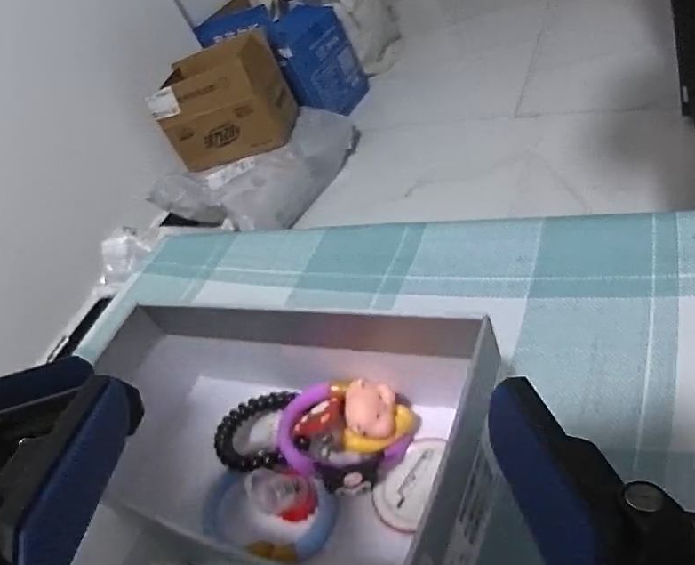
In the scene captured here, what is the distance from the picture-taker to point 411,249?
1.018 feet

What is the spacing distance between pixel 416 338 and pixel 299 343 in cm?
5.6

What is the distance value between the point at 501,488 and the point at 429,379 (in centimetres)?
5.1

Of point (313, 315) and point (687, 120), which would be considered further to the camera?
point (687, 120)

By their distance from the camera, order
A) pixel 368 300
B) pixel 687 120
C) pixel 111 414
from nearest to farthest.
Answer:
pixel 111 414, pixel 368 300, pixel 687 120

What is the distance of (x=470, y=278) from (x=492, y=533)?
133 mm

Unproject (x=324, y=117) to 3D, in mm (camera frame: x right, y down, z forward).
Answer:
(-50, -383, 1234)

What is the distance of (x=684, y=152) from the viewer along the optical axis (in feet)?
2.741

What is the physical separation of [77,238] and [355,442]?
1039 millimetres

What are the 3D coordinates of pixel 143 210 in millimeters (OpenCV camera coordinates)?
(-470, -162, 1198)

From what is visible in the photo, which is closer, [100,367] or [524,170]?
[100,367]

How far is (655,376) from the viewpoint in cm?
19.3

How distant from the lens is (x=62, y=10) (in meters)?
0.952

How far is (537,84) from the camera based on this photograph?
1170 millimetres

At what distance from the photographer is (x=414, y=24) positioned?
1.718 metres

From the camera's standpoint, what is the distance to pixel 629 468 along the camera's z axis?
0.572 ft

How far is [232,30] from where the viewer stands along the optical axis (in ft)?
4.035

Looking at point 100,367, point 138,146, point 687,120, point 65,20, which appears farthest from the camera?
point 138,146

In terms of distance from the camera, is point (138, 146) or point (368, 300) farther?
point (138, 146)

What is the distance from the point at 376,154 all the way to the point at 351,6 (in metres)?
0.485

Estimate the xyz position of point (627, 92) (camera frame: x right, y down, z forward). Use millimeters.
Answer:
(608, -390, 1018)

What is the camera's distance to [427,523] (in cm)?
13.4

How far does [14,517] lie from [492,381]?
0.149m
